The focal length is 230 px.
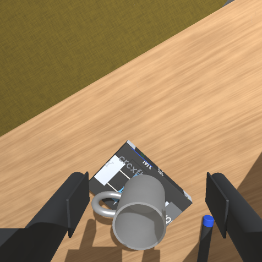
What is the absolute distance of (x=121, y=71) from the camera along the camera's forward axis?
35.1 centimetres

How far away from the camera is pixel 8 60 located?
1.19m

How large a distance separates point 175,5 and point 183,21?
7.9 cm

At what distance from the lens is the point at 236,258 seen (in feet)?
1.30

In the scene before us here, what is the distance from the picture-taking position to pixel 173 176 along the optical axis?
0.38 m

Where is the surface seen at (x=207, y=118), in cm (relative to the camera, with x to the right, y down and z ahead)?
(11.9, -2.0, 35.0)

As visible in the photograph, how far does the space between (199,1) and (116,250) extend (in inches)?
41.70

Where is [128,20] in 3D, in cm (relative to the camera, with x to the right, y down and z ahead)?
(-0.9, -51.5, 108.1)

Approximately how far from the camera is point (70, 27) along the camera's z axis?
1.12m

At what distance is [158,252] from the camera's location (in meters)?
0.41

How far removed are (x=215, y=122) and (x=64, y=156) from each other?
250mm

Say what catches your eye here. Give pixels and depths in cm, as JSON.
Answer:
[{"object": "mug", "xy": [137, 218], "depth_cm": 35.4}, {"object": "box", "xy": [133, 167], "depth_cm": 35.8}, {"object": "marker", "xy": [205, 239], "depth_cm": 37.6}]

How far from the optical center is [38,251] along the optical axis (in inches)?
3.29

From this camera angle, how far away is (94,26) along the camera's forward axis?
1106 mm
